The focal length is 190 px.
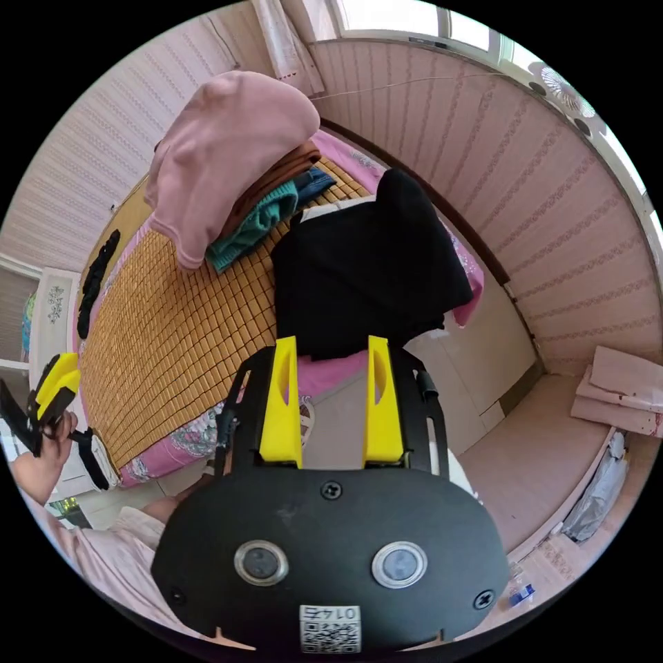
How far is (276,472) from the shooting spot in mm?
47

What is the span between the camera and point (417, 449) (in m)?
0.06

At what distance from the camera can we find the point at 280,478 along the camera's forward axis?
1.81 inches

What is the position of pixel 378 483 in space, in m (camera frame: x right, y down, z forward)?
(0.013, 0.041, 0.045)

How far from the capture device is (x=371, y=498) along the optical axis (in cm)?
4.1

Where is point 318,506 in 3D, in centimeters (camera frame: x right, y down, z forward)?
(-0.4, 4.4, 4.0)

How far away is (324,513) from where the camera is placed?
0.125 feet

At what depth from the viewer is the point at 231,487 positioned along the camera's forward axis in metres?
0.04

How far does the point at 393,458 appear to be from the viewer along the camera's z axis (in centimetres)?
5.8

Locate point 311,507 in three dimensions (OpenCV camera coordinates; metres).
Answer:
(-0.006, 0.044, 0.039)

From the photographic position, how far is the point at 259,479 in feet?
0.15

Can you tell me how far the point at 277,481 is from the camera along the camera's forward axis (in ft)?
0.15
